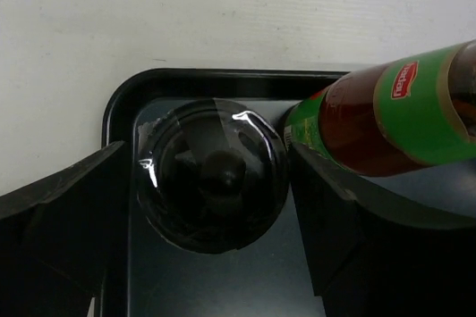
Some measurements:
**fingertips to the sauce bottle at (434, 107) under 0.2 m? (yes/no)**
Yes.

